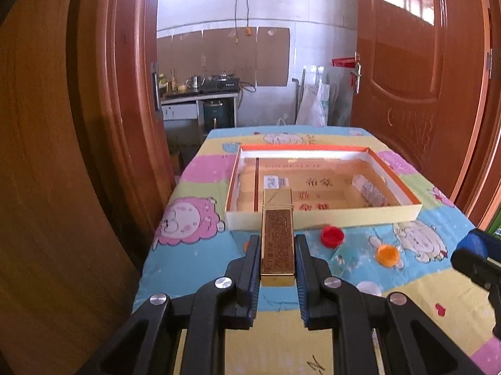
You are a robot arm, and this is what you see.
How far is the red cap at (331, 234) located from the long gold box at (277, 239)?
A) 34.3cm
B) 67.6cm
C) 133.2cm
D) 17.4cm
D

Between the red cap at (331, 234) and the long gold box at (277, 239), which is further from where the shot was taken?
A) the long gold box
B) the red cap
B

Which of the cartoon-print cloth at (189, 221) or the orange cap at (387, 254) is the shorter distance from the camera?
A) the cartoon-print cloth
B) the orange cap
B

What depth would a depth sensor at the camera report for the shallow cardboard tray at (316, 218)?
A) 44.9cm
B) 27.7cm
B

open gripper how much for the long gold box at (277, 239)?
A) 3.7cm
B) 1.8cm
B

